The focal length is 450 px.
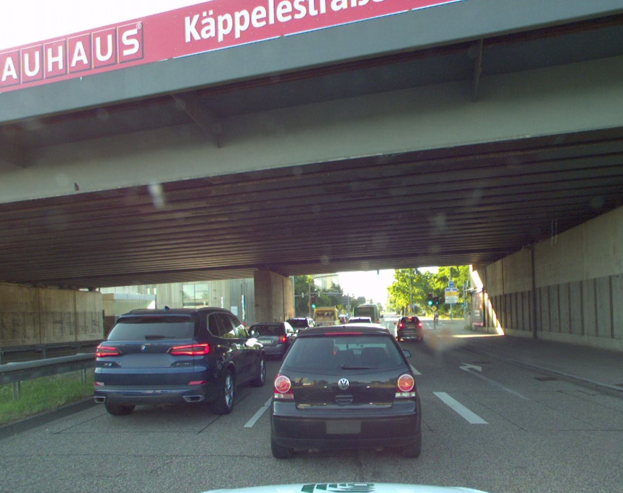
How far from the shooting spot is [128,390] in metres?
6.25

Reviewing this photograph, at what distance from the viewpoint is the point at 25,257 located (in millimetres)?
23600

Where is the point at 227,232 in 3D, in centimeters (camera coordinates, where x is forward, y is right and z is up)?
(1837, -333, 47)

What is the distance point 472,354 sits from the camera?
16.7m

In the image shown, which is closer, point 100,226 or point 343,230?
point 100,226

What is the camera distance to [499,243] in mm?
23868

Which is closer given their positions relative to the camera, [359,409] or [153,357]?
[359,409]

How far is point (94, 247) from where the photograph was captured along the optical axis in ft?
68.5

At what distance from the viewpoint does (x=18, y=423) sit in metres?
6.23

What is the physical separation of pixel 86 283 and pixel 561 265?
120 feet

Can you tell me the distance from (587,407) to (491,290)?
76.9ft

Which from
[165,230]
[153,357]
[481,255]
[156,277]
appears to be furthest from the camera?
[156,277]

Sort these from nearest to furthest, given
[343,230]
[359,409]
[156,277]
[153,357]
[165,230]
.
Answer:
[359,409]
[153,357]
[165,230]
[343,230]
[156,277]

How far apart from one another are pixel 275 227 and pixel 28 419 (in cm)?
1202

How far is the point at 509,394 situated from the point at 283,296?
27347 millimetres

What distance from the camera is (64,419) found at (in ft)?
22.8

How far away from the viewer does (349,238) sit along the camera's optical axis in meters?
20.9

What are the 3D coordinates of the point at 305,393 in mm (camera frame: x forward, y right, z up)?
(4364, -61, -1474)

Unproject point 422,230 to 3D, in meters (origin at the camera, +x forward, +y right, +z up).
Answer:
(19.24, 4.81, 0.62)

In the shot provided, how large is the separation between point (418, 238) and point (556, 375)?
1163 cm

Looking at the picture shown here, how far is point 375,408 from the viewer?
420cm

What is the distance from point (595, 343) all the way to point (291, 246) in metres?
13.8

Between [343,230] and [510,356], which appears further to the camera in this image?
[343,230]
